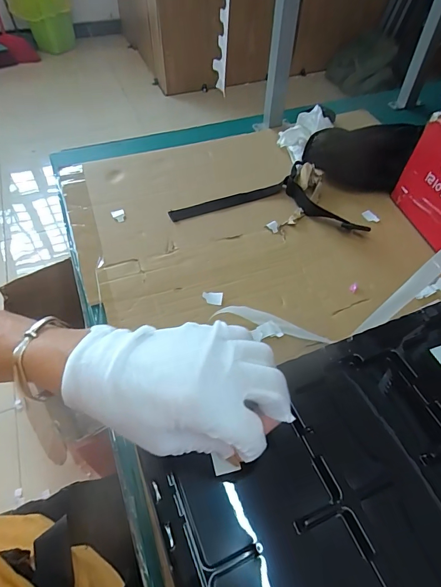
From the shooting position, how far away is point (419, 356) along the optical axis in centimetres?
30.9

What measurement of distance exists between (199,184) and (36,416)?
2.152 ft

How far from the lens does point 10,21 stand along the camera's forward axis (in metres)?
2.18

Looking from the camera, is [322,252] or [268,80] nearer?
[322,252]

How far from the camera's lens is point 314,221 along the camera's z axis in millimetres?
554

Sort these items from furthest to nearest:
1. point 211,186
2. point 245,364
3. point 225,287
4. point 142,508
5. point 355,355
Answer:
point 211,186 → point 225,287 → point 142,508 → point 355,355 → point 245,364

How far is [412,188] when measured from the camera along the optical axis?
529 millimetres

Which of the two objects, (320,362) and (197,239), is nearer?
(320,362)

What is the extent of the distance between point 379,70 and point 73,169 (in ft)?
6.11

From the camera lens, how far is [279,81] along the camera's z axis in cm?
66.9

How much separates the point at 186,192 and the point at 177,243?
11.1 cm

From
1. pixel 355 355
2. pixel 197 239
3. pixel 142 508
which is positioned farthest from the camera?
pixel 197 239

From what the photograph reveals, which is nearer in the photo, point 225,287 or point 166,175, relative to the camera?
point 225,287

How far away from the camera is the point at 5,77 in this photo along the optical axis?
7.324 ft

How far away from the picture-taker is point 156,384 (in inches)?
8.46

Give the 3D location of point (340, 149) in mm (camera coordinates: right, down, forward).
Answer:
(199, -238, 619)

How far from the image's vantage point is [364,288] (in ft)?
1.59

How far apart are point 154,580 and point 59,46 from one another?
2850 millimetres

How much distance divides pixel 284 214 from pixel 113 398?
0.42 meters

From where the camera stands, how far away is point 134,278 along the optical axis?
0.49m

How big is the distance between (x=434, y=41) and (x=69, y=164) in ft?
2.18

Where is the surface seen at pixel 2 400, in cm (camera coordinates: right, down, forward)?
(-64.9, 32.0, 111.4)

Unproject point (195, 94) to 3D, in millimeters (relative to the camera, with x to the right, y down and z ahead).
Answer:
(-146, -1151, 2163)
